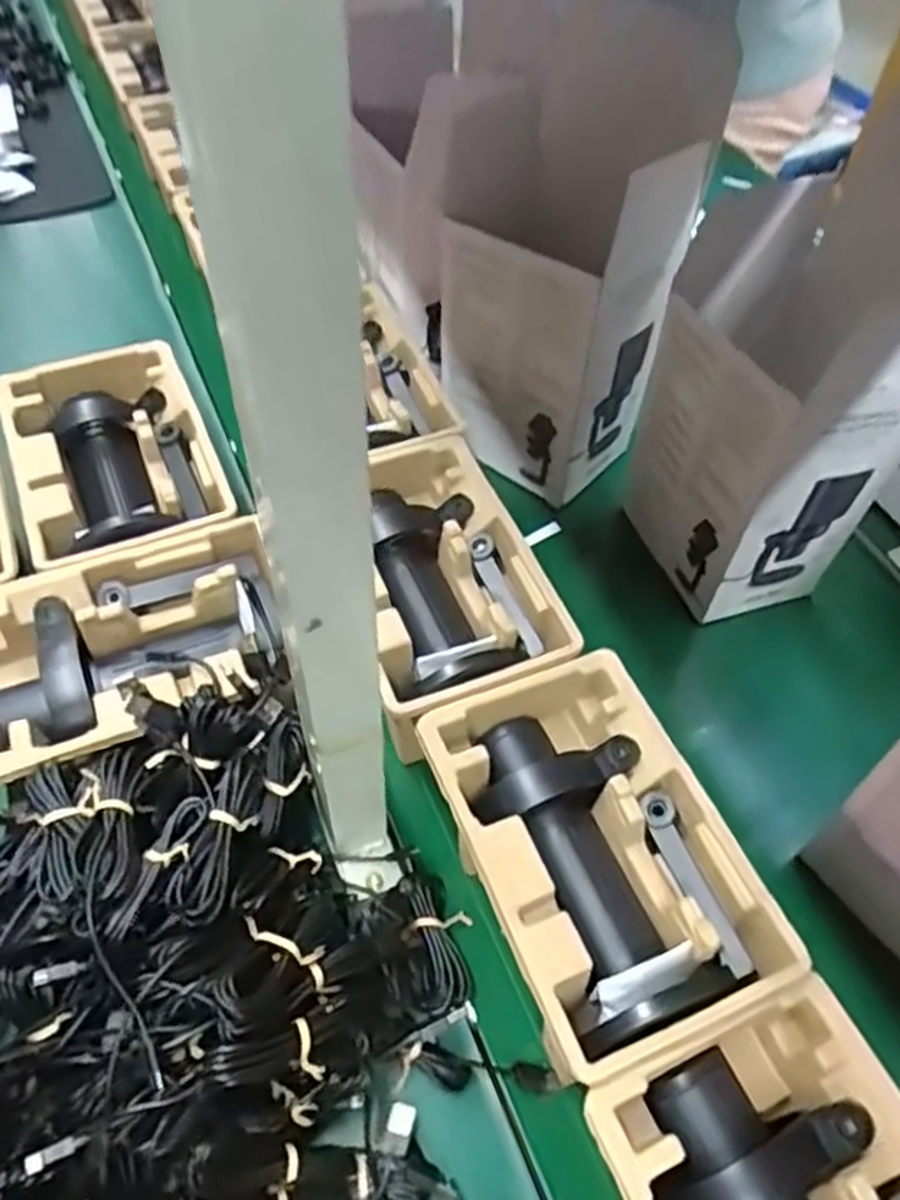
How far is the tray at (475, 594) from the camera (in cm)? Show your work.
Edge pixels: (378, 454), (511, 680)
True size ≈ 19.8 cm
Size in pixels = √((511 - 378)² + (680 - 454)²) = 262 px
Focal length ≈ 840 px
Distance = focal length · true size / size in pixels = 840 · 19.8 / 262 = 63.5 cm
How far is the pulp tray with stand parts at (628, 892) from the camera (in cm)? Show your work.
Edge pixels: (514, 682), (692, 1036)
True size ≈ 24.2 cm
Size in pixels = √((692 - 514)² + (1036 - 682)²) = 396 px
Distance = focal length · true size / size in pixels = 840 · 24.2 / 396 = 51.3 cm
